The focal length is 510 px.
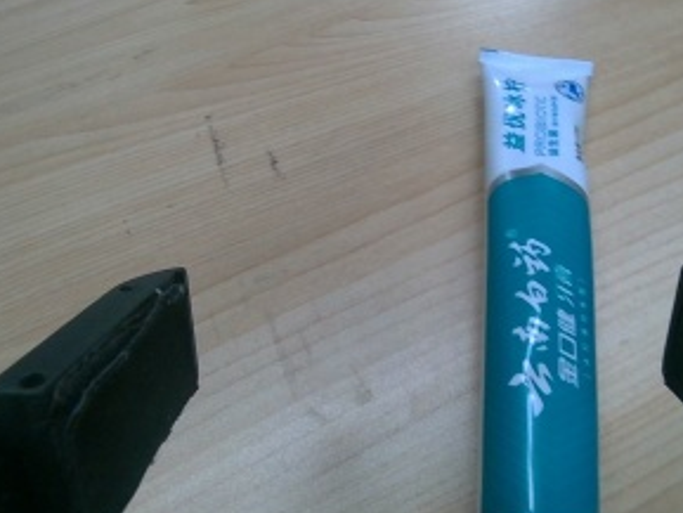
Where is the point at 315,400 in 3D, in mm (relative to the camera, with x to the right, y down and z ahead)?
(-8, 47, 169)

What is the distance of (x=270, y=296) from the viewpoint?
18.8cm

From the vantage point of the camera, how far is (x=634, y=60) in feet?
0.69

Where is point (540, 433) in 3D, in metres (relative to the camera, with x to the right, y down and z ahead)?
(0.053, 0.047, 0.132)

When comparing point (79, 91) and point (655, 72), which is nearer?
point (655, 72)

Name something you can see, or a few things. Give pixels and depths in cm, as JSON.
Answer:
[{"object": "tube", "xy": [540, 329], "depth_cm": 14.4}]

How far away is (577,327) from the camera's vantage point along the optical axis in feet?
0.48

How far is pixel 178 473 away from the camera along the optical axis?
6.50 inches

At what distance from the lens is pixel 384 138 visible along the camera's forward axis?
0.699ft

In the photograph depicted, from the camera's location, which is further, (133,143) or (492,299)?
(133,143)

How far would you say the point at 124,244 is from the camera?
0.682 feet

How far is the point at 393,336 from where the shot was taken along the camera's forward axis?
17.4 centimetres

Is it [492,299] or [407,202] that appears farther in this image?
[407,202]

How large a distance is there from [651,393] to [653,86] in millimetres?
129

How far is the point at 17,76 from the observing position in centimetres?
26.3

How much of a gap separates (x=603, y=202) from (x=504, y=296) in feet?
0.22

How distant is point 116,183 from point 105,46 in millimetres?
89

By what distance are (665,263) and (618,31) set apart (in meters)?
0.12
